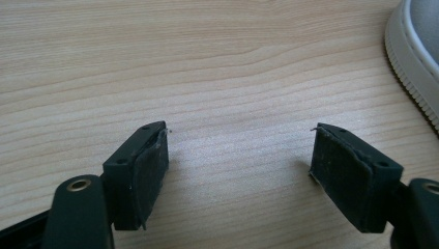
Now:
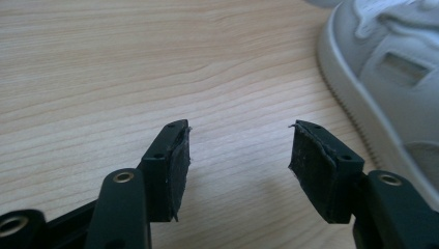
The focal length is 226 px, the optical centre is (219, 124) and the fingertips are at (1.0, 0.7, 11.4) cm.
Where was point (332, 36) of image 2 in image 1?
[410, 20]
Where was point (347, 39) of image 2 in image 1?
[431, 24]
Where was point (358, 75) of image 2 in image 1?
out of view
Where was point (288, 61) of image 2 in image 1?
[349, 49]
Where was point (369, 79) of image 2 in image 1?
out of view
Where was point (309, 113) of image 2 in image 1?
[372, 108]
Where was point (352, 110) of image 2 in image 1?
[429, 108]
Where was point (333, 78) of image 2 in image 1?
[406, 69]
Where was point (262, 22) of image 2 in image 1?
[319, 5]
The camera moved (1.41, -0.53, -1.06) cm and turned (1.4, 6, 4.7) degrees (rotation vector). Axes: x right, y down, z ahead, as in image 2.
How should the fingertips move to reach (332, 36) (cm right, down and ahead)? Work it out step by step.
Match in image 1: (410, 20)
Lens distortion: small
Corrected for the turn = (410, 20) rotated by (-1.4, -6, -4.7) degrees = (363, 21)
Shift in x = 363 − 332 = 31 px
Pixels from centre = 363 − 219 = 144 px
Depth = (focal length × move right − pixels from centre × move ahead) / shift = (226 × 1.41 − 144 × (-1.06)) / 31 = (318.66 − (-152.64)) / 31 = 471.3 / 31 = 15.2 cm
Right of the camera = (x − centre x) × depth / focal length = (332 − 219) × 15.2 / 226 = 7.6 cm
Down from the camera = (y − centre y) × depth / focal length = (36 − 124) × 15.2 / 226 = -5.9 cm
Offset = (right, down, depth) − fingertips = (7.6, -5.9, 15.2) − (1.0, 0.7, 11.4) = (6.6, -6.6, 3.8) cm
If I closed now, would that point be between the fingertips? no
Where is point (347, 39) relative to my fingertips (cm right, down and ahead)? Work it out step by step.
Match in image 1: (431, 24)
Lens distortion: small
Corrected for the turn = (431, 24) rotated by (-1.4, -6, -4.7) degrees = (381, 24)
Shift in x = 381 − 347 = 34 px
Pixels from centre = 381 − 219 = 162 px
Depth = (focal length × move right − pixels from centre × move ahead) / shift = (226 × 1.41 − 162 × (-1.06)) / 34 = (318.66 − (-171.72)) / 34 = 490.38 / 34 = 14.4 cm
Right of the camera = (x − centre x) × depth / focal length = (347 − 219) × 14.4 / 226 = 8.2 cm
Down from the camera = (y − centre y) × depth / focal length = (39 − 124) × 14.4 / 226 = -5.4 cm
Offset = (right, down, depth) − fingertips = (8.2, -5.4, 14.4) − (1.0, 0.7, 11.4) = (7.2, -6.1, 3.0) cm
If I closed now, would that point be between the fingertips? no
